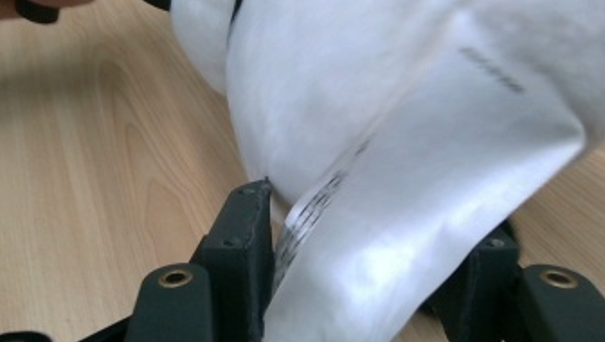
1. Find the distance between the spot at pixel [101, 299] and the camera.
It's 197 millimetres away.
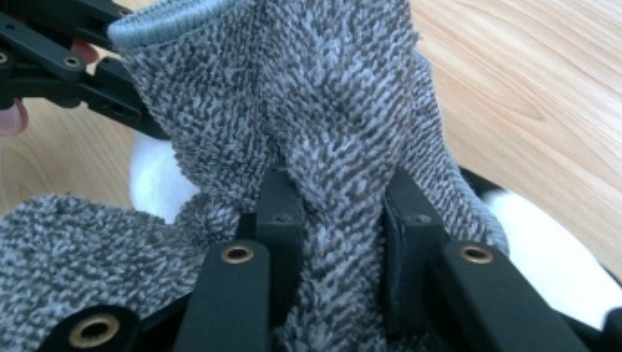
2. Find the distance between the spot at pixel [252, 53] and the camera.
It's 91 millimetres away.
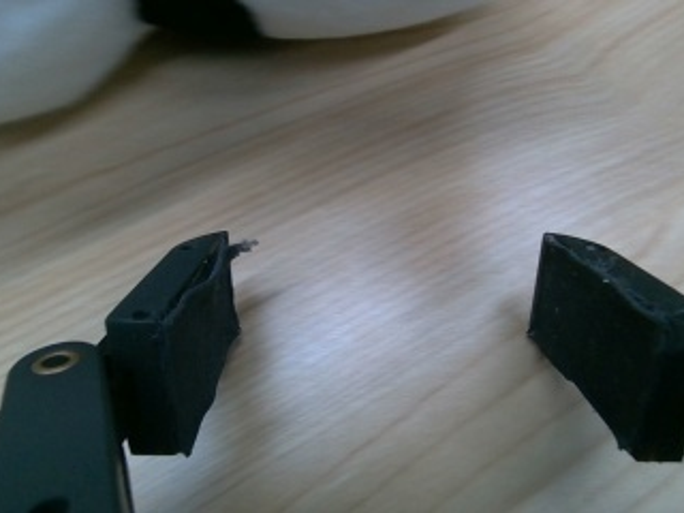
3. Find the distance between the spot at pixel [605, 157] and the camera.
It's 124 millimetres away.
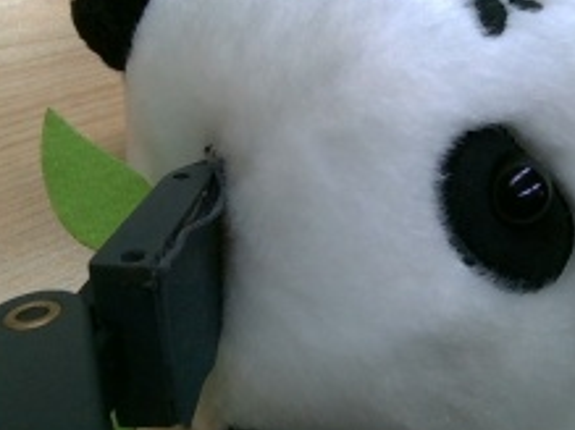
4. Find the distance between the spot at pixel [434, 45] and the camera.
It's 82 millimetres away.
